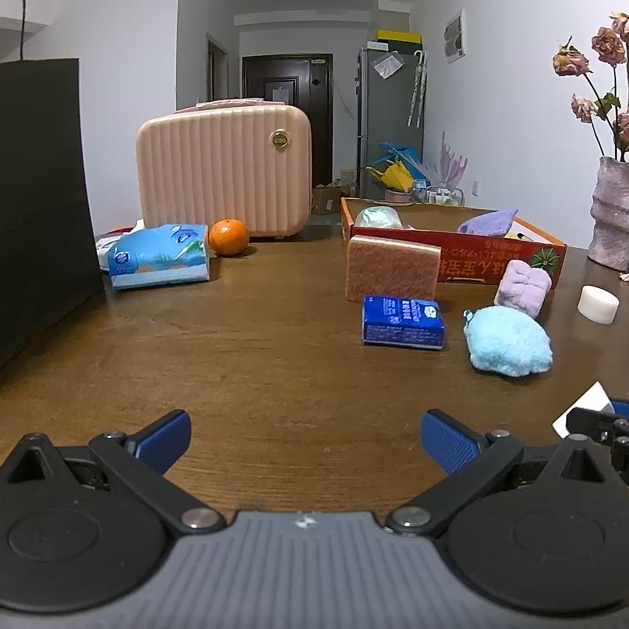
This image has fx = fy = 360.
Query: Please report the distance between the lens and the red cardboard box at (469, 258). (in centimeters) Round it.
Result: It's roughly 44 centimeters from the lens.
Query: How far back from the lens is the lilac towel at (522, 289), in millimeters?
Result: About 349 millimeters.
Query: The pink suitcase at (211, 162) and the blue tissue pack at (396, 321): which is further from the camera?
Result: The more distant is the pink suitcase.
